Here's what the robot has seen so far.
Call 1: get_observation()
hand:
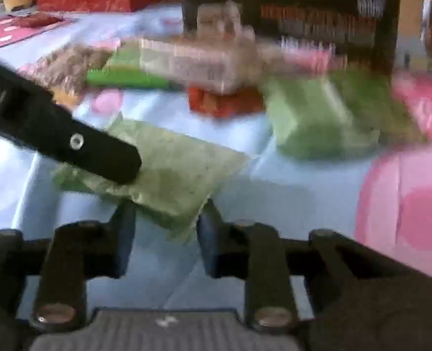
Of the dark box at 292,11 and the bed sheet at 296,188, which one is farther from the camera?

The dark box

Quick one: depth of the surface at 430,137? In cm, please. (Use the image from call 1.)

Around 22.2 centimeters

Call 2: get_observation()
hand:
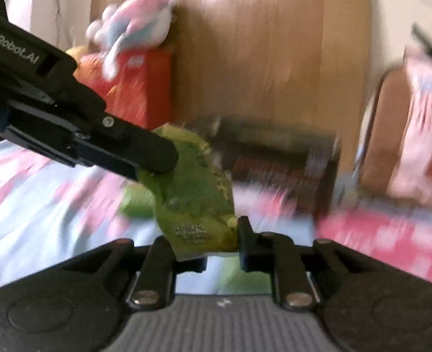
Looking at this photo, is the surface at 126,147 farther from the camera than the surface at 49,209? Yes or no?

No

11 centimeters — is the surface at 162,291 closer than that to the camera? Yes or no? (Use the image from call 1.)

No

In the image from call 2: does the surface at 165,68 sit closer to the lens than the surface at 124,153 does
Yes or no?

No

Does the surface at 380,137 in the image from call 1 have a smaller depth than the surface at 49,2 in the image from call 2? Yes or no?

Yes

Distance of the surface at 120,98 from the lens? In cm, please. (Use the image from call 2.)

Around 50.3 centimeters

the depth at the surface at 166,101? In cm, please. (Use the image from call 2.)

Around 56.1 centimeters

